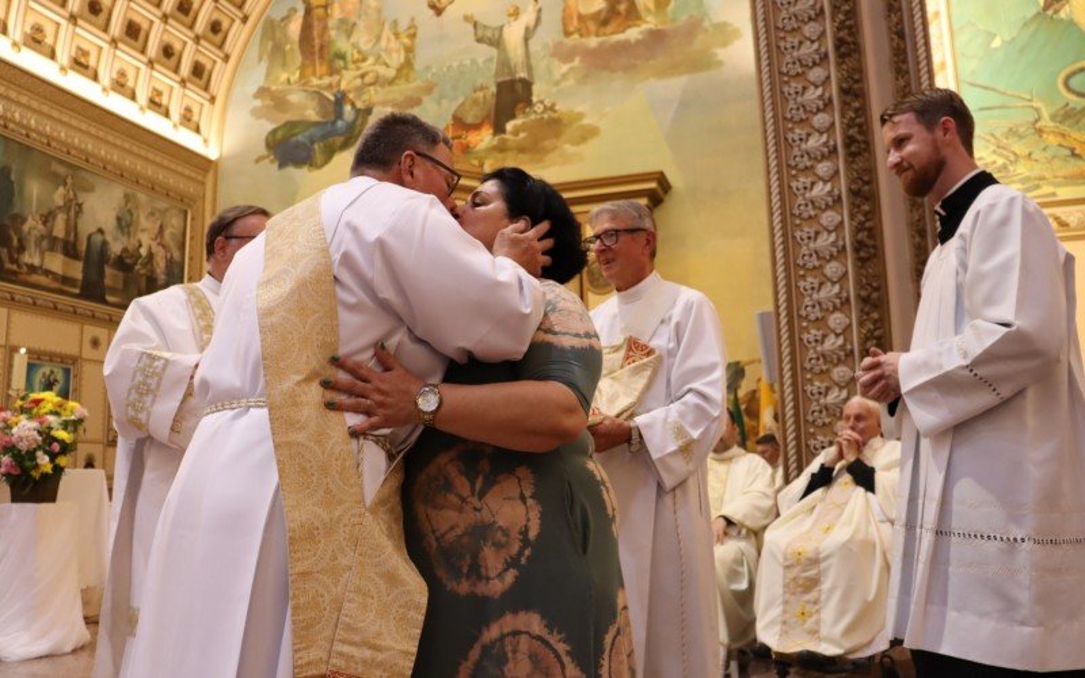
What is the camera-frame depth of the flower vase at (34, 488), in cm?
662.9
